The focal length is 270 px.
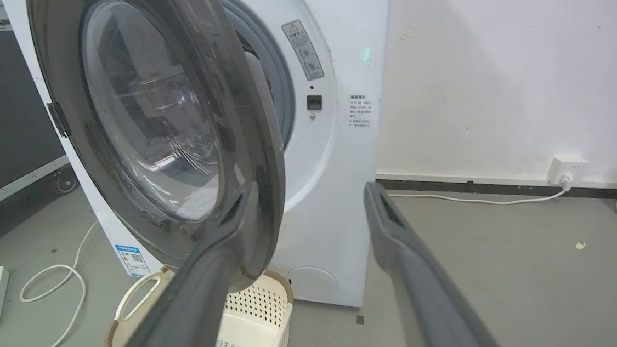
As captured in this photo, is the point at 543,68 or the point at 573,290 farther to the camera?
the point at 543,68

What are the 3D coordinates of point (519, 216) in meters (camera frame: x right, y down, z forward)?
(0.704, 0.145, 0.889)

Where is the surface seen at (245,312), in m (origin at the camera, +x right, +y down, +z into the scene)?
(-0.146, 0.321, 0.612)

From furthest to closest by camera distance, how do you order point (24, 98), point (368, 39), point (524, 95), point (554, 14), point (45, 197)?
point (45, 197), point (24, 98), point (524, 95), point (554, 14), point (368, 39)

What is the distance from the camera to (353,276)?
555 mm

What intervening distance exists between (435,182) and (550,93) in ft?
1.447

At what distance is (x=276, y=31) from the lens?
1.218 ft

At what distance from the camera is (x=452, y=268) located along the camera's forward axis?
0.723 meters

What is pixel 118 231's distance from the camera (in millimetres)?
615

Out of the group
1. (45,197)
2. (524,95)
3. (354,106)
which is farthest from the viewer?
(45,197)

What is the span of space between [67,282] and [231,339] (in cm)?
55.2

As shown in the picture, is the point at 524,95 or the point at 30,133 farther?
the point at 30,133

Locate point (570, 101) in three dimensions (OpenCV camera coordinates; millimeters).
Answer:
(821, -227, 819)

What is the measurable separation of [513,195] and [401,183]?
403 millimetres

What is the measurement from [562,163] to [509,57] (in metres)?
0.419

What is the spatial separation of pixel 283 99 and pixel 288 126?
43 millimetres

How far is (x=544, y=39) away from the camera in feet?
2.471

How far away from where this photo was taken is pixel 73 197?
3.779 feet

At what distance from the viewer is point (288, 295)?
496mm

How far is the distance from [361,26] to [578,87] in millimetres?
893

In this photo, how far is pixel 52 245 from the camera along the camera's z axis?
0.874 meters

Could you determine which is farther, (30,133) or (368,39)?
(30,133)

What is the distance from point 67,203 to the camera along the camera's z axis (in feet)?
3.654
